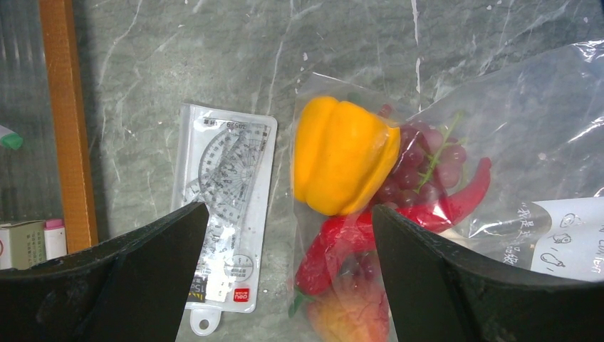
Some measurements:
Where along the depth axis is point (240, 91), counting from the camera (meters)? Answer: 0.265 m
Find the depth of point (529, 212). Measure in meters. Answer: 0.177 m
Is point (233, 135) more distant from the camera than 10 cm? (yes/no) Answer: yes
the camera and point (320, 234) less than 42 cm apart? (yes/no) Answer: yes
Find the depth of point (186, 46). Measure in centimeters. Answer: 26.0 cm
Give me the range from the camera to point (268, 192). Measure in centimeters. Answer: 27.0 cm
